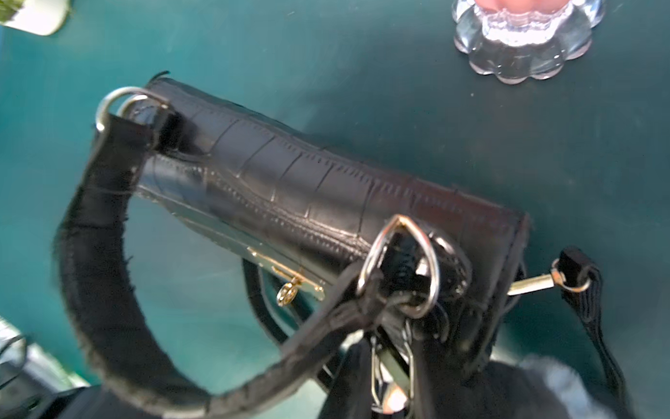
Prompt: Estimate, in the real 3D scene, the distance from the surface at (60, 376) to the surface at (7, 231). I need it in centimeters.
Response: 19.1

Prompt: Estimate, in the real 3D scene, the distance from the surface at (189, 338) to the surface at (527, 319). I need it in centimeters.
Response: 28.9

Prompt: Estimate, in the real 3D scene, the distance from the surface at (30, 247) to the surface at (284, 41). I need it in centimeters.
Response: 39.7

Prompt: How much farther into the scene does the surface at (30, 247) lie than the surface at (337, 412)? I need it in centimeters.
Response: 37.6

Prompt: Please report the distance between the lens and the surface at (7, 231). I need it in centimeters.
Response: 47.1

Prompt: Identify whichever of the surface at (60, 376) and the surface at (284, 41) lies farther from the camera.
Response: surface at (60, 376)

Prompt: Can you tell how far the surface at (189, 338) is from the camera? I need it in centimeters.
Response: 32.7

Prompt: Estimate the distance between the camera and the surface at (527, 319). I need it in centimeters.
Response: 19.6

